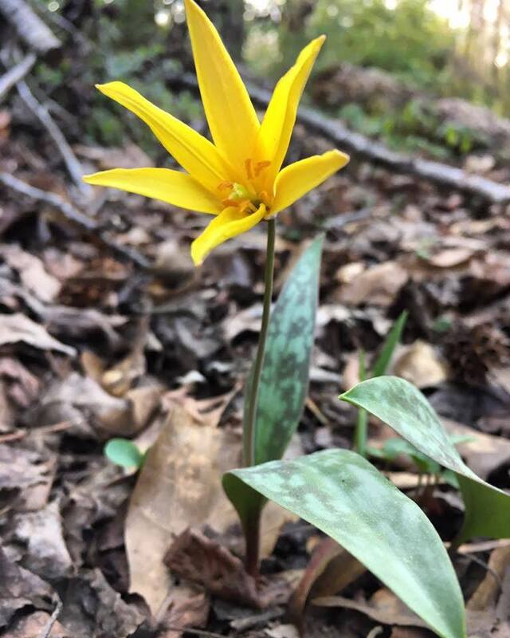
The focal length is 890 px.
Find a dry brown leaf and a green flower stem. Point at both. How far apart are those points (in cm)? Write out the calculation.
Dry brown leaf: at (184, 498), depth ≈ 30.9 cm
Green flower stem: at (253, 406), depth ≈ 26.7 cm
Offset in the image plane ≈ 4.3 cm
Depth offset = 30.9 - 26.7 = 4.2 cm
Straight-line distance = √(offset in the image plane² + depth offset²) = √(4.3² + 4.2²) = 6.0 cm
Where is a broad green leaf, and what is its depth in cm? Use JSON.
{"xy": [283, 372], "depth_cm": 29.7}
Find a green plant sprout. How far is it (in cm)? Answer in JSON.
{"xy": [375, 372], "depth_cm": 32.8}
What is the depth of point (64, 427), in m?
0.35
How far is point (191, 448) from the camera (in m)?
0.32
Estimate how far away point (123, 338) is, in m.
0.41
